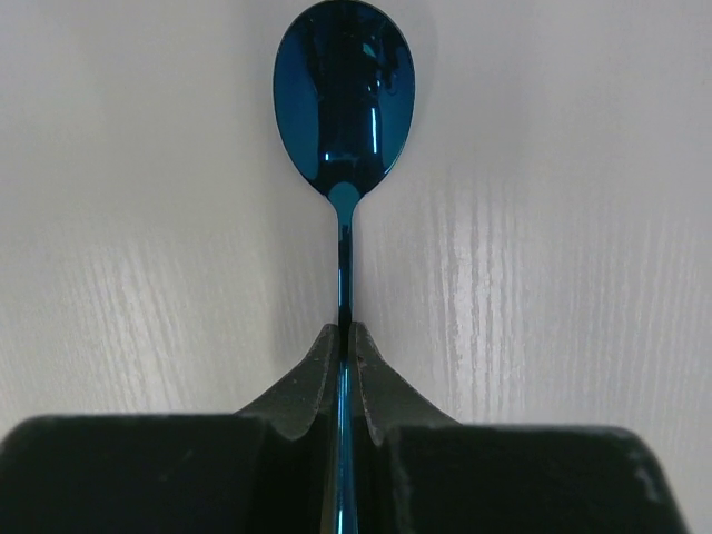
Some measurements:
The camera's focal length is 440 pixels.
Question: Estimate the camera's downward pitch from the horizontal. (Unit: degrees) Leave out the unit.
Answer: 76

